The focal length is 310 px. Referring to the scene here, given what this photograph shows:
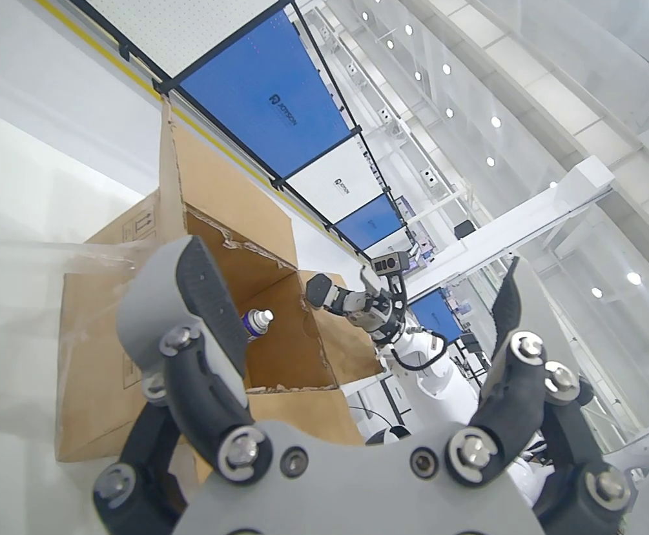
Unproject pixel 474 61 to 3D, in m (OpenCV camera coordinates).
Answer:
(2.658, -3.700, 4.947)

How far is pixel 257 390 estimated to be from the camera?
0.349 metres

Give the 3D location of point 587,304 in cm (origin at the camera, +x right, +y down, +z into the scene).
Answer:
(486.2, 71.7, 517.5)

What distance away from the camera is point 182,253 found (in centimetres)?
10.1

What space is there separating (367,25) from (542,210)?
5768mm

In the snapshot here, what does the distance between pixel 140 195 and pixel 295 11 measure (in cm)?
223.3

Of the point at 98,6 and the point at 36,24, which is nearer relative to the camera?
the point at 36,24

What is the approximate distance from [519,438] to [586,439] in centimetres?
2.2

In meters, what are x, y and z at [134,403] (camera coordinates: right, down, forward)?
(-0.158, 0.113, 0.274)

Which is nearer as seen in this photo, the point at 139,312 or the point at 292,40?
the point at 139,312

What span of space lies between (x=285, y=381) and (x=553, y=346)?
0.514m

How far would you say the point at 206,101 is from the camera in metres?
2.424

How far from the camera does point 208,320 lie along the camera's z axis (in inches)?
3.74

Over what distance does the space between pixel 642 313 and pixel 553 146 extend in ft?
10.091

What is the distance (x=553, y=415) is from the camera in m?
0.072

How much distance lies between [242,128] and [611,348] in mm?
6814

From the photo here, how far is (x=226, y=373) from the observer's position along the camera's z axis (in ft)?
0.293

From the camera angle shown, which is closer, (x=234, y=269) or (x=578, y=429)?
(x=578, y=429)

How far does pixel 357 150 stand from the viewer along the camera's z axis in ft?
11.263

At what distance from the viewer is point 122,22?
181.6cm

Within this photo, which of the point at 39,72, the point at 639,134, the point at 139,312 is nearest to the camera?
the point at 139,312

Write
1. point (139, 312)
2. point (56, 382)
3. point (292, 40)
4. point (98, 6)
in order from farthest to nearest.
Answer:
point (292, 40), point (98, 6), point (56, 382), point (139, 312)

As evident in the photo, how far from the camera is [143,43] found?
195.5 centimetres
